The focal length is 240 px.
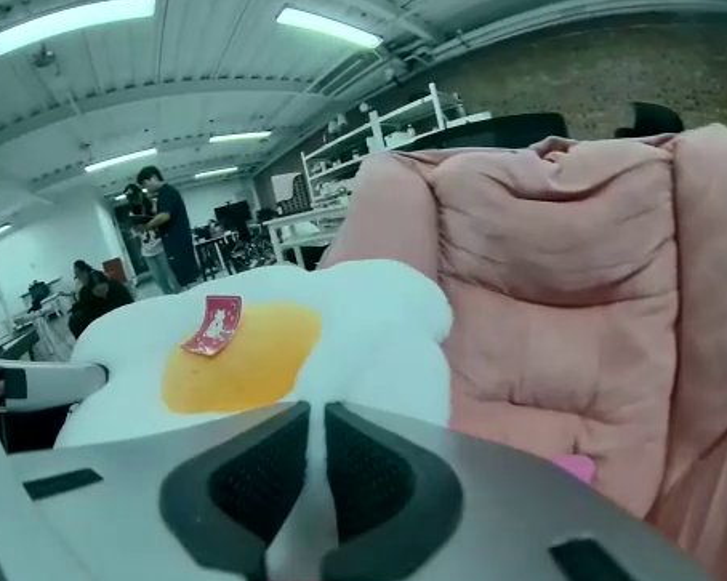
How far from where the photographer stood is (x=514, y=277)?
1.023 ft

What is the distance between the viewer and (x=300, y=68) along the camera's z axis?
99.97 inches

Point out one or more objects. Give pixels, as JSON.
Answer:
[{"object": "pillow", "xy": [308, 498]}]

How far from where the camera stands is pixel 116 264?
350.0 cm

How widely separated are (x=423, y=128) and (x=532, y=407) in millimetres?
3643

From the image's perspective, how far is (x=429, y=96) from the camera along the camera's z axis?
230.2 cm

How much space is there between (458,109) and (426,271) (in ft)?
11.057

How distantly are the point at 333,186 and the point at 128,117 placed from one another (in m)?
3.416

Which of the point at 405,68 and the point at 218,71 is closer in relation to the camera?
the point at 218,71

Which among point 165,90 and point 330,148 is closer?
point 165,90

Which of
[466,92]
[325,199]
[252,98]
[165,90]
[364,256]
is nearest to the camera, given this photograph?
[364,256]

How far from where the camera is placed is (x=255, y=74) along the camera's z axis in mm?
2349

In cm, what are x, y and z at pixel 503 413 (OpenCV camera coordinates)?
(19.5, 16.7, 29.7)

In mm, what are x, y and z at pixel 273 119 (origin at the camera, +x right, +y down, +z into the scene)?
(-1703, -3446, 3972)

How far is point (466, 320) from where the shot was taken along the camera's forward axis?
0.331 meters

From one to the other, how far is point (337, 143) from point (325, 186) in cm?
82.0

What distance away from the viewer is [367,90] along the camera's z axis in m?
3.212

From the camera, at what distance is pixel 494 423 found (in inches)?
11.42
